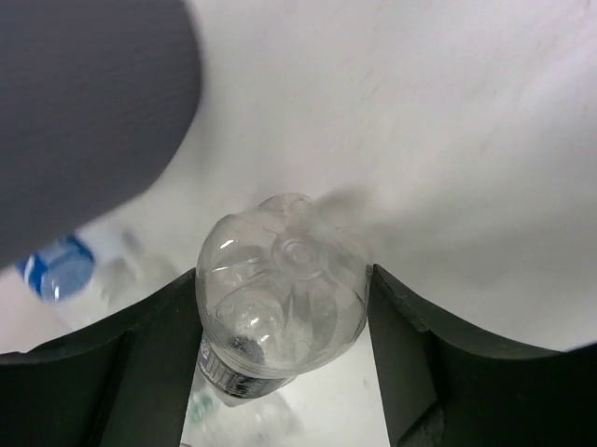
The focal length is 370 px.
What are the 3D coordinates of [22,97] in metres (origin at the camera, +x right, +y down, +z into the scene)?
(-0.093, -0.043, 0.123)

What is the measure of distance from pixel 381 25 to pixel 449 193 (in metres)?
0.067

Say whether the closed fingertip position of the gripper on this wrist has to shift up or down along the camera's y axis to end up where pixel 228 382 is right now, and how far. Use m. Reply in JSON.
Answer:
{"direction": "down", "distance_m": 0.044}

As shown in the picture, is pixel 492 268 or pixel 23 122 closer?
pixel 23 122

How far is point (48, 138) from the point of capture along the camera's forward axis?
0.138 metres

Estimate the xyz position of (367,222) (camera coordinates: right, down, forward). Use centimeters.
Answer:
(3.2, -0.2, 17.4)

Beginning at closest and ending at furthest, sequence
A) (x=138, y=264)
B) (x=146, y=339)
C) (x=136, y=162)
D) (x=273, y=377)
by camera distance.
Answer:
(x=146, y=339) → (x=273, y=377) → (x=136, y=162) → (x=138, y=264)

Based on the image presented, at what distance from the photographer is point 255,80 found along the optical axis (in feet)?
0.574

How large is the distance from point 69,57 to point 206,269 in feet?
0.298

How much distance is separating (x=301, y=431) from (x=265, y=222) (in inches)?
9.96

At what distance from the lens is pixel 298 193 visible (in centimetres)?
19.1

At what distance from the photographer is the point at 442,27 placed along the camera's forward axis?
4.72 inches

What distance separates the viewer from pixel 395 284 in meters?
0.118

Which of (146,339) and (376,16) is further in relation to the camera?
(376,16)

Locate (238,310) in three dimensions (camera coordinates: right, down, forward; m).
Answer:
(-0.022, 0.030, 0.129)

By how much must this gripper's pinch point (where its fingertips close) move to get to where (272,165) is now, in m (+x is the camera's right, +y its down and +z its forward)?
(-0.009, -0.051, 0.044)

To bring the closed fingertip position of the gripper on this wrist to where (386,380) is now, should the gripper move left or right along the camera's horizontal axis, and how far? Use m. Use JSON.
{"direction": "right", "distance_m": 0.032}

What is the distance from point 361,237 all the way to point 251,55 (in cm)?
10.0

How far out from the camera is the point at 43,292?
0.396 metres

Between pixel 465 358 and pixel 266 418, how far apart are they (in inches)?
12.00

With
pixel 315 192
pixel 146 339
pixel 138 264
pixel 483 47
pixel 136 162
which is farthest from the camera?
pixel 138 264

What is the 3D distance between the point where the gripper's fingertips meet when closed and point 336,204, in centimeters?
4.8

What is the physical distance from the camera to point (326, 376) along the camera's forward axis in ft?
0.833

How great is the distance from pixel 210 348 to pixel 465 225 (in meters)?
0.110

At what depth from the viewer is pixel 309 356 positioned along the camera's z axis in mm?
133

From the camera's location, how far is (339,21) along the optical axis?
0.139 metres
